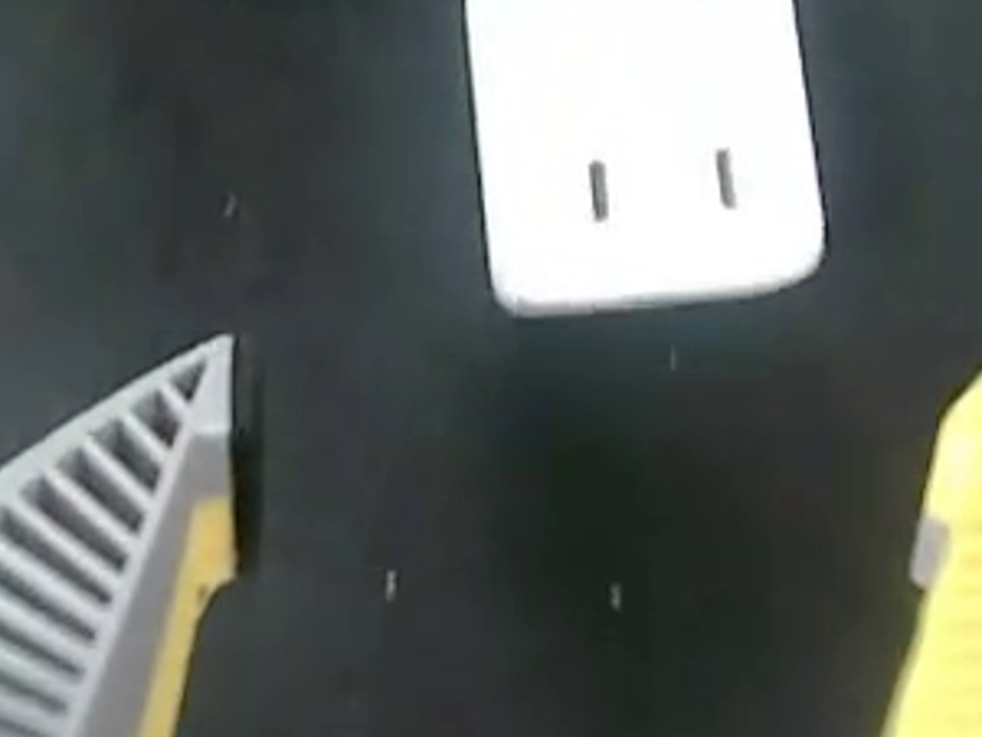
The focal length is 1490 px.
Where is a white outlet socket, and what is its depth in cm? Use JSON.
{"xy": [639, 57], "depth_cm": 14.4}
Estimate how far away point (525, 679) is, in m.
0.159
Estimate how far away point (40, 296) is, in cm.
16.2
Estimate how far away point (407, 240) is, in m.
0.163
